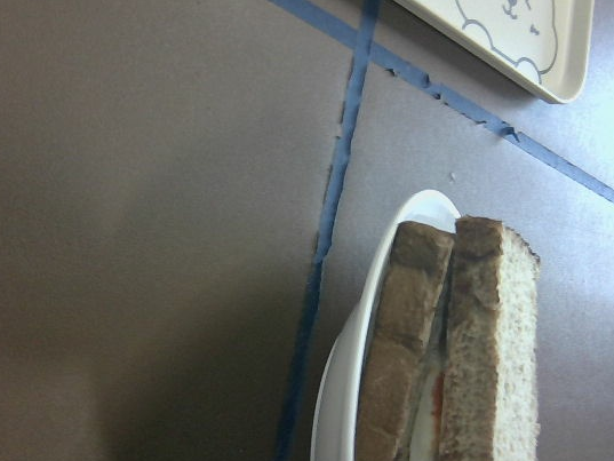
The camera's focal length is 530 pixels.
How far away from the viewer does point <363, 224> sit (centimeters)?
25.4

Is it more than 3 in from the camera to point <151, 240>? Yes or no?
Yes

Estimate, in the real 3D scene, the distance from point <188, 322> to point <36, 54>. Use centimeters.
10.5

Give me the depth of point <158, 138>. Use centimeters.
19.2

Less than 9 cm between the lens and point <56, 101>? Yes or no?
No

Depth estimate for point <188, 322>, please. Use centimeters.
20.0

